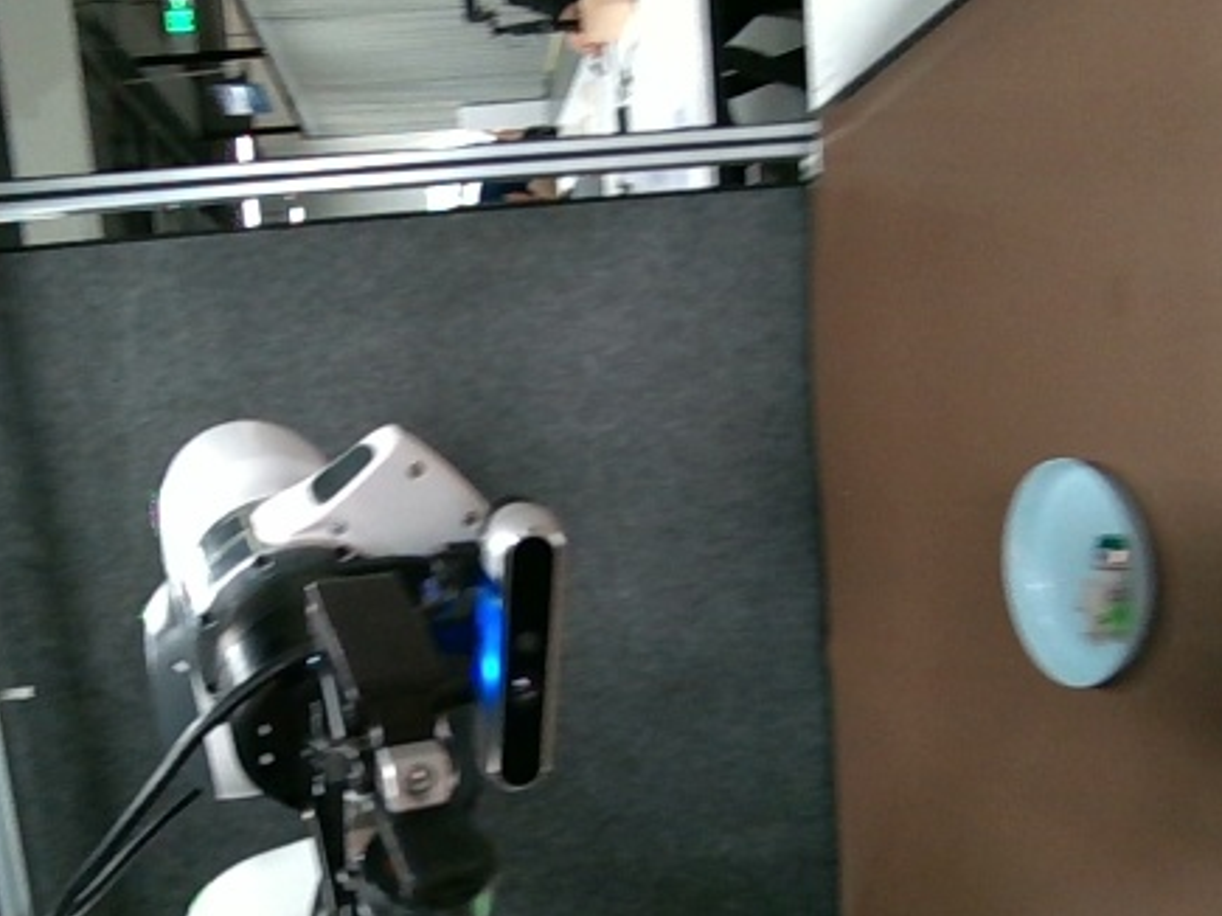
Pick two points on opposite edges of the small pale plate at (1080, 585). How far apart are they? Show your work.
Real size ≈ 18.1 cm
Edges: (1078, 462), (1078, 687)
Apparent size = 687 - 462 = 225 px
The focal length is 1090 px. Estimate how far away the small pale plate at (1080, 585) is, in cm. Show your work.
Depth = focal length × real size / apparent size = 1090 × 18.1 / 225 = 87.7 cm
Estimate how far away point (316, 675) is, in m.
0.403
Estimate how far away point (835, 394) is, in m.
1.414
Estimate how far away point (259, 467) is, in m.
0.515
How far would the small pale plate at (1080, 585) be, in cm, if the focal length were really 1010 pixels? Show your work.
Depth = focal length × real size / apparent size = 1010 × 18.1 / 225 = 81.2 cm
